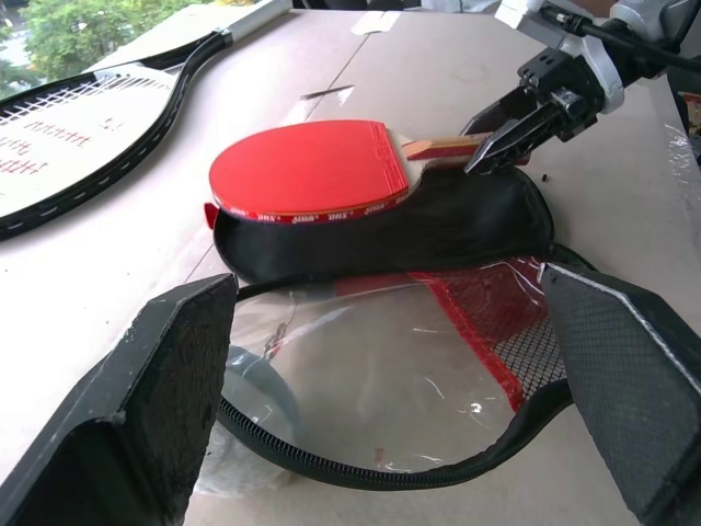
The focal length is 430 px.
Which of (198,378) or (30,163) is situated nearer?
(198,378)

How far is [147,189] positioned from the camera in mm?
416

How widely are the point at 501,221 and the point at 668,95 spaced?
0.978 ft

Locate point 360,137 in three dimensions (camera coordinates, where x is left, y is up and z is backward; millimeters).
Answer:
(-8, 109, -375)

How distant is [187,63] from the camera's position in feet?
1.870

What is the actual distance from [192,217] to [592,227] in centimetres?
33.4

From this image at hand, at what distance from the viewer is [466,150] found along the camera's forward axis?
34.9cm

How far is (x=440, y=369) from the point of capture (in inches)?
10.41

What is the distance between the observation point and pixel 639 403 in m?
0.067

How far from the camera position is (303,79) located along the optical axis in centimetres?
55.7

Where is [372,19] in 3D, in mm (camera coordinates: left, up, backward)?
(-34, 391, -685)

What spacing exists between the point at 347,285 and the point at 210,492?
15.6 cm

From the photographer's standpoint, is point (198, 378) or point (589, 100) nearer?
point (198, 378)

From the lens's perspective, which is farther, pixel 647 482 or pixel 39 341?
pixel 39 341

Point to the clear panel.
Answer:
[383, 396]

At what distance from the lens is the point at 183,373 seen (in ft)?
0.231

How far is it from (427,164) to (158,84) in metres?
0.401

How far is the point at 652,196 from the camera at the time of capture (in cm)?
36.0
